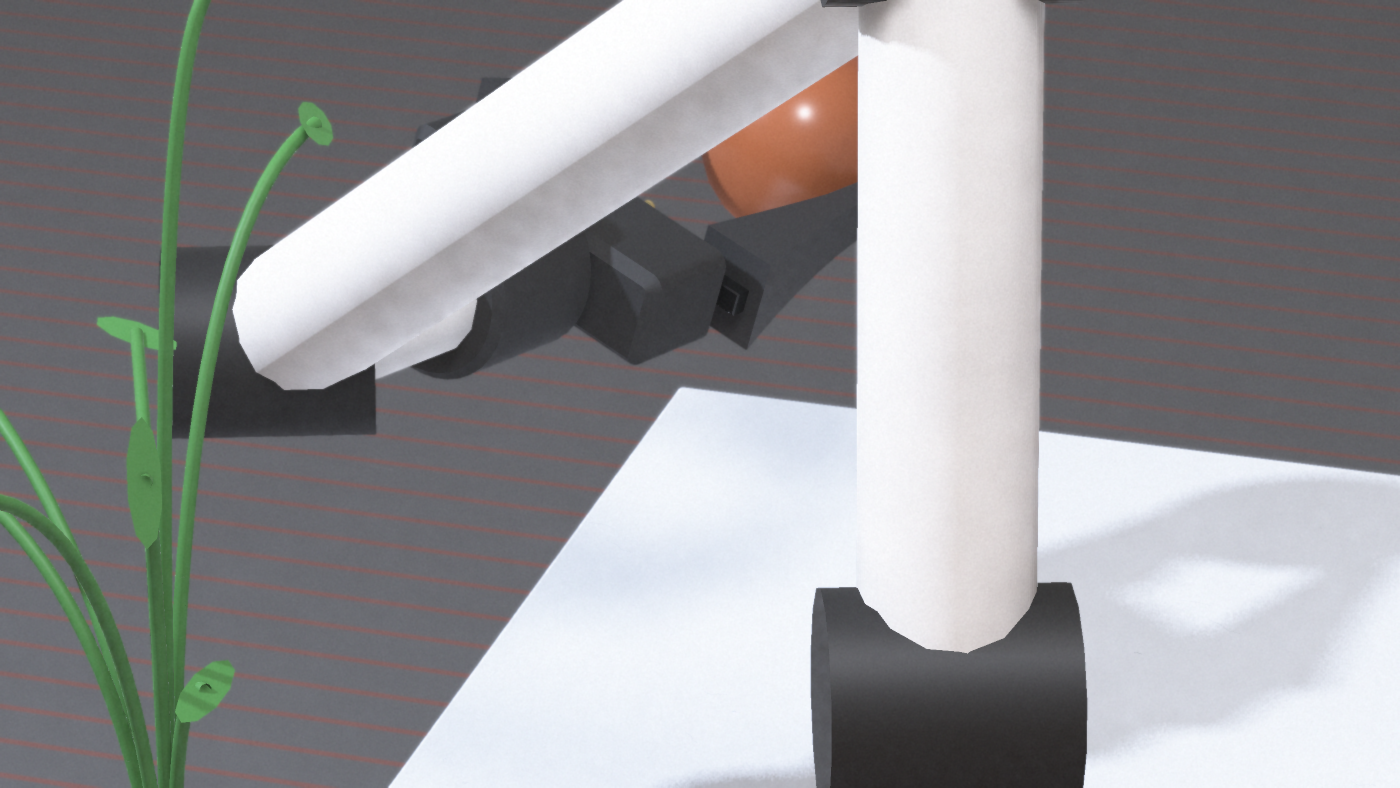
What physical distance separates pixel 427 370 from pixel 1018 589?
14.50 inches

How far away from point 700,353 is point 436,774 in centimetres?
208.8

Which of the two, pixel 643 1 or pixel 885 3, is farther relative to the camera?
pixel 643 1

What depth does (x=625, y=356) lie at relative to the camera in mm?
1550

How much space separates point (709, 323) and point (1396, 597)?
0.305 metres

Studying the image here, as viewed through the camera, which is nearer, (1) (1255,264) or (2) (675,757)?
(2) (675,757)

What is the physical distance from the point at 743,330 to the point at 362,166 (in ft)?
8.138

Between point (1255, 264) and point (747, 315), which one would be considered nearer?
point (747, 315)

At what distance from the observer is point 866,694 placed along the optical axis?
121.1cm

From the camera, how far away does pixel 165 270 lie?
4.027ft

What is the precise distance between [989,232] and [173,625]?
0.819 ft

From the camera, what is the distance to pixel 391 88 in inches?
165.60

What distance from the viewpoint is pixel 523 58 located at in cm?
427.9

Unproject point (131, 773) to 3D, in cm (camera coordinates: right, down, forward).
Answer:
(-15.3, 10.2, 129.1)

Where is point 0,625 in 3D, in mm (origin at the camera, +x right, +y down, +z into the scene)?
(-472, 156, 3247)

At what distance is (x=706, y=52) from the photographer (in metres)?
1.247

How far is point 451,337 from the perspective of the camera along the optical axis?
59.77 inches

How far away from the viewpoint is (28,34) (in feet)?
14.198

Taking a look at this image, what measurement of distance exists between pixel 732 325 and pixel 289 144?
1.048 ft

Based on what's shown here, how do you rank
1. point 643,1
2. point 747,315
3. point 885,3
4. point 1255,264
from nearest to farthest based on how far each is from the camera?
point 885,3 < point 643,1 < point 747,315 < point 1255,264

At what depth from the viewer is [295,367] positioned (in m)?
1.444

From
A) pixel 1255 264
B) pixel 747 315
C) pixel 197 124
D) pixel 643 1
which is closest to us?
pixel 643 1

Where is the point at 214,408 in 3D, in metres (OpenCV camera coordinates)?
(-0.147, 0.004, 1.460)
